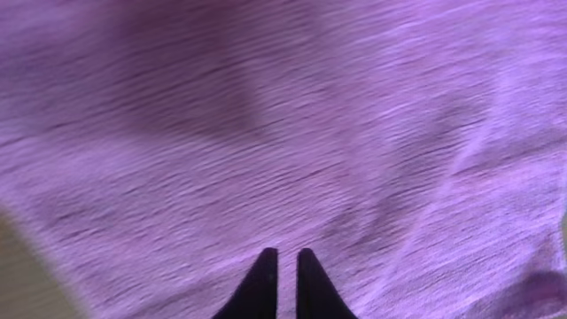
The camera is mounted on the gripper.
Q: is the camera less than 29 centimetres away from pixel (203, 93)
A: Yep.
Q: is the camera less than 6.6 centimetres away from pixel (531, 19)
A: Nope.
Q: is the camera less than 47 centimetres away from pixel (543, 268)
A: Yep.
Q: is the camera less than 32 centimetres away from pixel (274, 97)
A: Yep.
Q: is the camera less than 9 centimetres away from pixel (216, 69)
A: Nope.
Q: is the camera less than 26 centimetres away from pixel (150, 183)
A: Yep.
